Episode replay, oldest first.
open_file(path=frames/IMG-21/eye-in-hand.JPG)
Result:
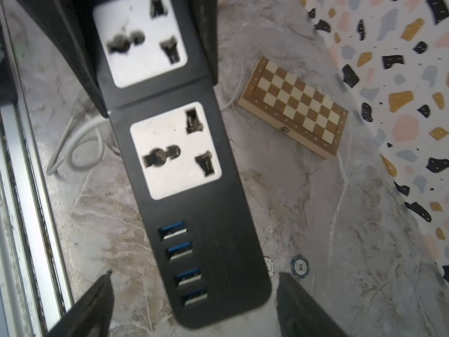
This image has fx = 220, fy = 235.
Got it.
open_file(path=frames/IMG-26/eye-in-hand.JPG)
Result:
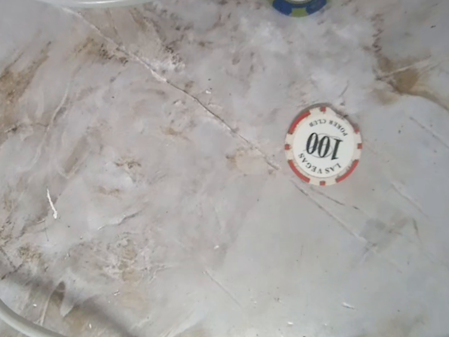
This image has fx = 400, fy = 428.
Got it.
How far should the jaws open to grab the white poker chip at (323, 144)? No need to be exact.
0.04 m.
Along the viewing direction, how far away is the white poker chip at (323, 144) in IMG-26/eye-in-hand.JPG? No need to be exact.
0.22 m.
